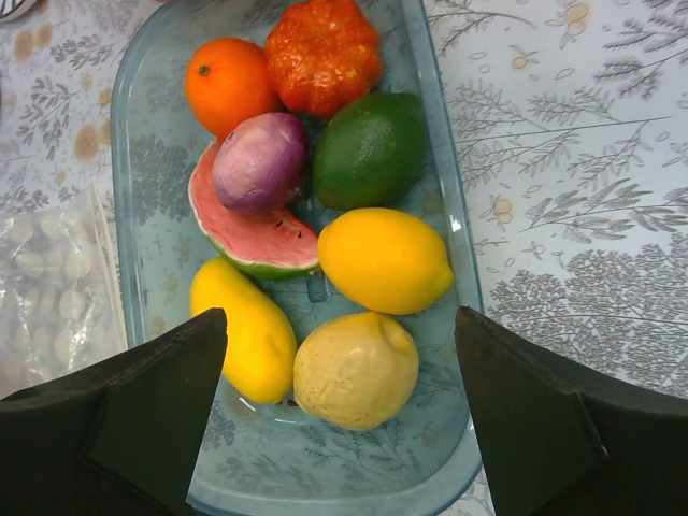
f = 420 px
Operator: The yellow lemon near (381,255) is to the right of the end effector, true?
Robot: yep
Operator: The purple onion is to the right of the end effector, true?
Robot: nope
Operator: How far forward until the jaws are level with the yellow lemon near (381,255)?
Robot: 3.1 inches
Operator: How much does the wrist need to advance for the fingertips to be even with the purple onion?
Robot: 5.4 inches
